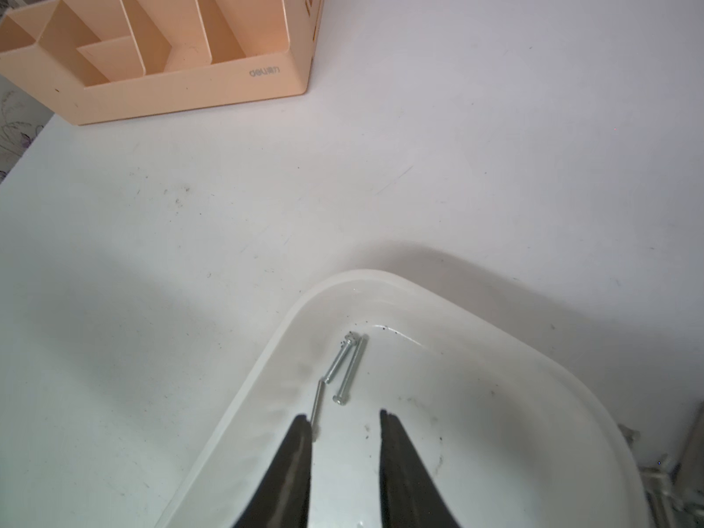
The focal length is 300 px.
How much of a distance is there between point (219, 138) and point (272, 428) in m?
0.27

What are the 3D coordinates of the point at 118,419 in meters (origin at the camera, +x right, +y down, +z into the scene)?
(-0.187, 0.116, 0.227)

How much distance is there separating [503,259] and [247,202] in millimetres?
218

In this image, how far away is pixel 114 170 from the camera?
0.33 metres

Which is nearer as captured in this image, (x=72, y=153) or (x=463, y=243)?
(x=463, y=243)

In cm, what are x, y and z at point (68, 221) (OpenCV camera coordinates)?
(-31.9, -4.4, 31.6)

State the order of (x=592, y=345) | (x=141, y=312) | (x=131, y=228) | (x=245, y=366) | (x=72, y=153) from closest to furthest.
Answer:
(x=592, y=345), (x=245, y=366), (x=141, y=312), (x=131, y=228), (x=72, y=153)

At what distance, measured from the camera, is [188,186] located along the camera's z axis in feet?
0.97

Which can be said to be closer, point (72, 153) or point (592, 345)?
point (592, 345)

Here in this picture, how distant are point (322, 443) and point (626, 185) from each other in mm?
264

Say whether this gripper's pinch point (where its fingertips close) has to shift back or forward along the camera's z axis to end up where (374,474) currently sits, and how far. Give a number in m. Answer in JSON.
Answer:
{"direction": "forward", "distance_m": 0.088}

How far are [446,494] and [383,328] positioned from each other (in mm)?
94

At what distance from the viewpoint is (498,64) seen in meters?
0.27

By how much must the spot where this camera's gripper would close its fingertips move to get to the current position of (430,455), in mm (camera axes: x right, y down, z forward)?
(51, 57, 86)

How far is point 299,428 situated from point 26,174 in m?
0.52

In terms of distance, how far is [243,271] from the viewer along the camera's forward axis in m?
0.25

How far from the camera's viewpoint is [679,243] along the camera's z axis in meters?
0.20

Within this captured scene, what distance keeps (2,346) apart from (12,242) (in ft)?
0.40

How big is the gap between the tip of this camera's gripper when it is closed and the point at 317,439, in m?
0.12

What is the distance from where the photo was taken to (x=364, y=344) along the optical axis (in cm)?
20.9

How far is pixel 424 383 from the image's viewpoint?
19.4 centimetres

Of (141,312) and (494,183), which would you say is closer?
(494,183)

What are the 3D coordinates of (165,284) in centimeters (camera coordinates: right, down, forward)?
(-17.0, 1.7, 26.1)

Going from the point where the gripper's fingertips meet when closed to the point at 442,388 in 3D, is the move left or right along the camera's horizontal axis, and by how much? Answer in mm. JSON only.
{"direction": "right", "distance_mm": 61}

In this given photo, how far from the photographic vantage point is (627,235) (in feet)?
0.67

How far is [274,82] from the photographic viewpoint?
0.29m

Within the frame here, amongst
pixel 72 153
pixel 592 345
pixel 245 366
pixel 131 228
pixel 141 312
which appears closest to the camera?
pixel 592 345
